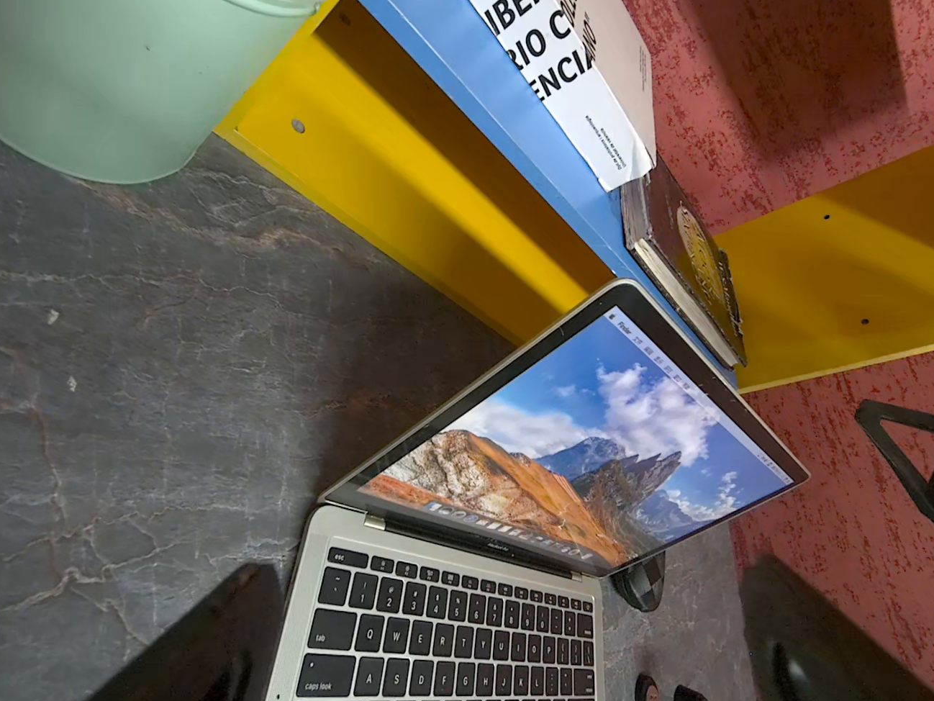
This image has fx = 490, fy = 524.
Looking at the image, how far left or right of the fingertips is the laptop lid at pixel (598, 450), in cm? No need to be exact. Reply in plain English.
The left-right offset of the laptop lid at pixel (598, 450) with respect to the end effector is 5 centimetres right.

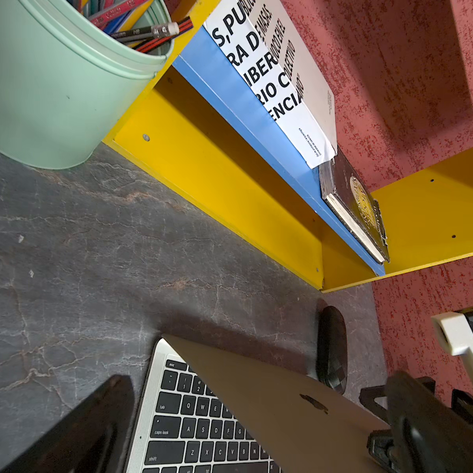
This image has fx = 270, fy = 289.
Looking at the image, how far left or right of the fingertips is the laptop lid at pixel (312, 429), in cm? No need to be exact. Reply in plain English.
The left-right offset of the laptop lid at pixel (312, 429) with respect to the end effector is 5 centimetres right.

